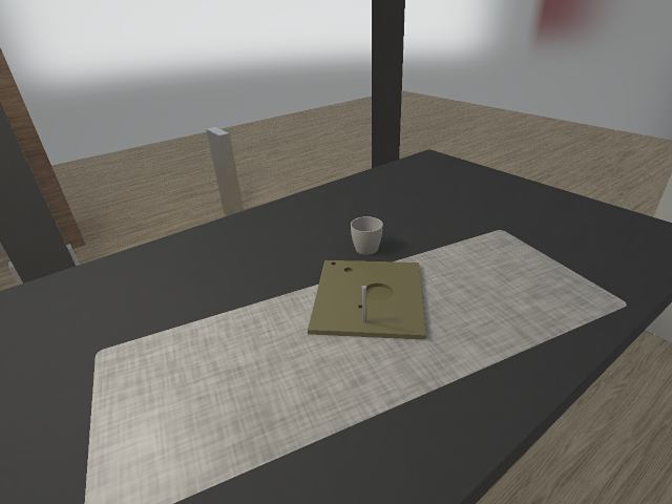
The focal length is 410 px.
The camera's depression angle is 32 deg.
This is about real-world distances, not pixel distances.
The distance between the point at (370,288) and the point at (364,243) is 4 inches.
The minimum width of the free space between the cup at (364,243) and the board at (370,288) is 1 inch.
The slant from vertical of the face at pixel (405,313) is 90 deg.
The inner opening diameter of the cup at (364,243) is 2 inches.
